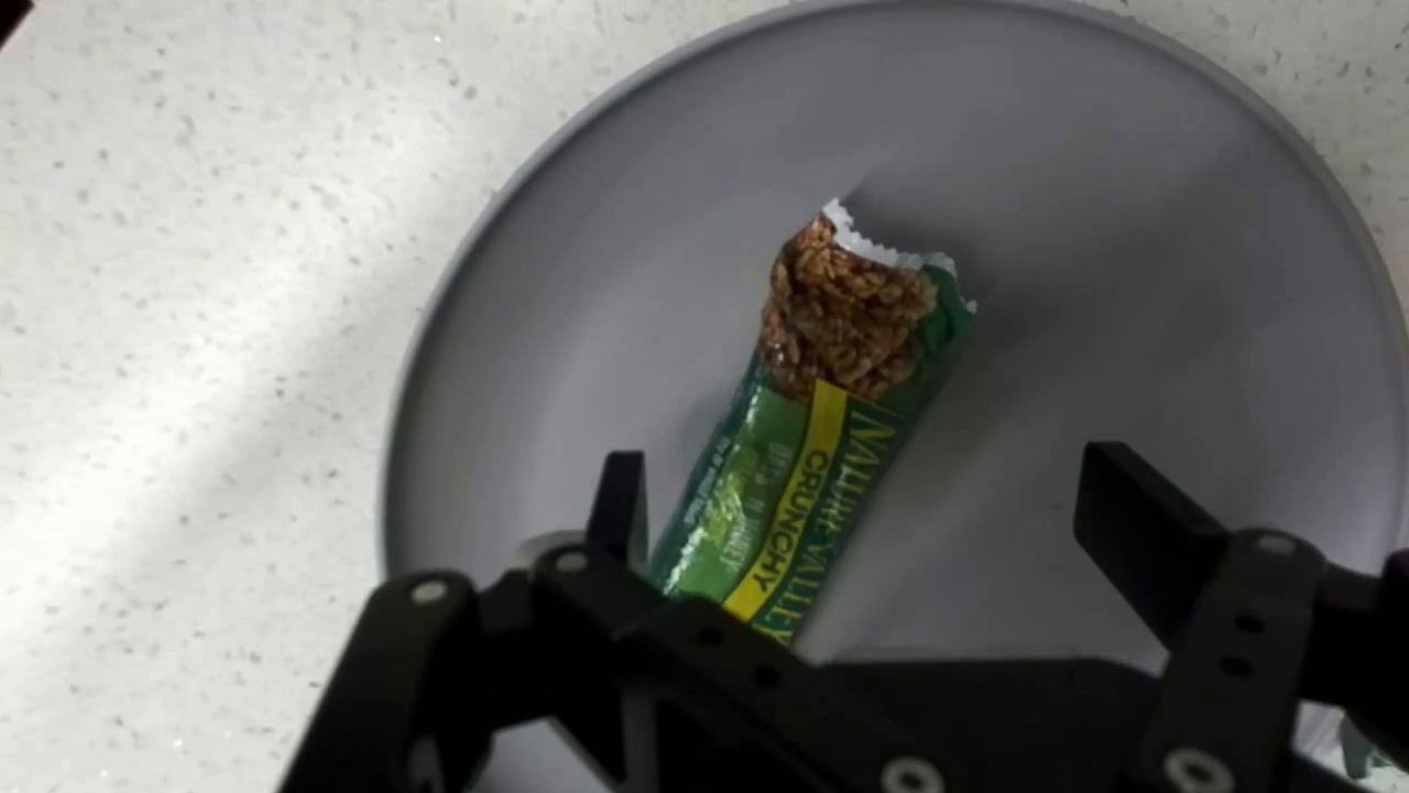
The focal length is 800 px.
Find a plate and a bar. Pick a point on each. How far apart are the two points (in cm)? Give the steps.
Plate: at (552, 354), depth ≈ 19.9 cm
Bar: at (792, 475), depth ≈ 18.3 cm
Difference across the image ≈ 6.4 cm
Depth difference = 19.9 − 18.3 = 1.6 cm
Total distance = √(difference across the image² + depth difference²) = √(6.4² + 1.6²) = 6.6 cm
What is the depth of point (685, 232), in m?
0.195
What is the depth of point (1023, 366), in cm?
20.9
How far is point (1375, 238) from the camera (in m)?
0.211
